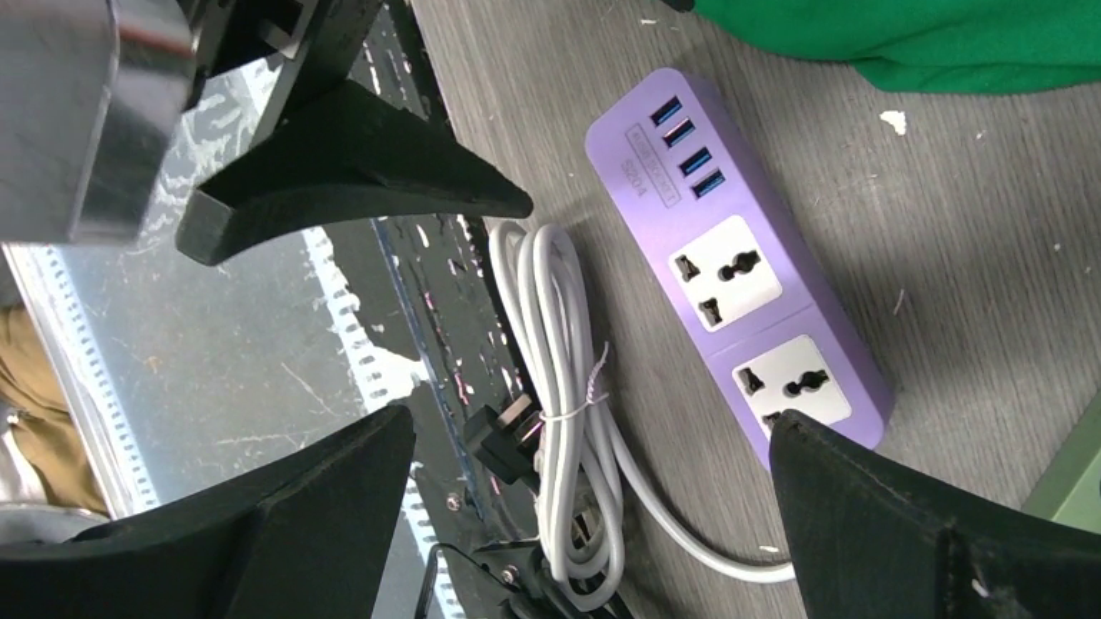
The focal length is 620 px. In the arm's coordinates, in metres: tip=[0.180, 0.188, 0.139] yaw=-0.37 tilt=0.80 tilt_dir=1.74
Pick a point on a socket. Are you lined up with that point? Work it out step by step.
Socket: at (701, 206)
Where the gripper would land if lowered straight down: (713, 342)
Offset right in the image ~ -0.006 m
Offset up in the image ~ 0.050 m
Image right, in the arm's axes = (cos(yaw), sin(yaw)) = (cos(-0.37), sin(-0.37)) = (0.932, -0.362)
Image up, in the arm's axes = (-sin(yaw), cos(yaw)) = (0.362, 0.932)
Move = offset right * image right + offset up * image up = -0.006 * (0.932, -0.362) + 0.050 * (0.362, 0.932) = (0.013, 0.049) m
New position = tip + move = (0.180, 0.188) + (0.013, 0.049) = (0.193, 0.237) m
Distance to move = sqrt(0.013**2 + 0.049**2) = 0.051 m
Lined up (within 0.02 m)? 0.051 >= 0.02, so no
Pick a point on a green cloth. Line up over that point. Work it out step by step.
Green cloth: at (948, 45)
Where the gripper would land if lowered straight down: (713, 342)
Offset right in the image ~ 0.070 m
Offset up in the image ~ 0.099 m
Image right, in the arm's axes = (cos(yaw), sin(yaw)) = (cos(-0.37), sin(-0.37)) = (0.932, -0.362)
Image up, in the arm's axes = (-sin(yaw), cos(yaw)) = (0.362, 0.932)
Move = offset right * image right + offset up * image up = 0.070 * (0.932, -0.362) + 0.099 * (0.362, 0.932) = (0.101, 0.067) m
New position = tip + move = (0.180, 0.188) + (0.101, 0.067) = (0.281, 0.255) m
Distance to move = sqrt(0.101**2 + 0.067**2) = 0.121 m
Lined up already (within 0.02 m)? 0.121 >= 0.02, so no
